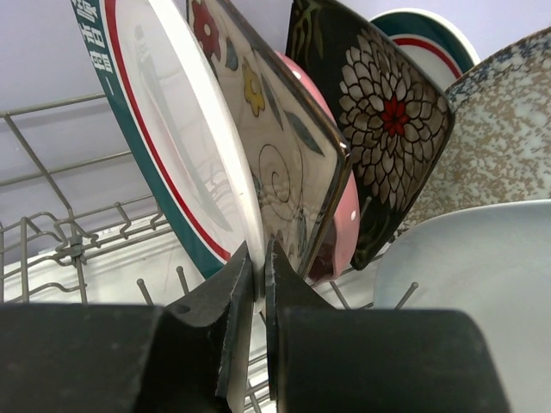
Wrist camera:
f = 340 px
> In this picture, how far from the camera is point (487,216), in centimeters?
It's roughly 19.0 cm from the lens.
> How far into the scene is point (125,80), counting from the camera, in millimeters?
I'd say 223 mm.
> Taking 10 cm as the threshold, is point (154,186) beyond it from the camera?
yes
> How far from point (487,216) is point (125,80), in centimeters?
It comes to 24.1 cm.
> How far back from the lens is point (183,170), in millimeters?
226 mm or so.
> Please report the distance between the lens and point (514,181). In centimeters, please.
Somewhere near 22.2 cm.
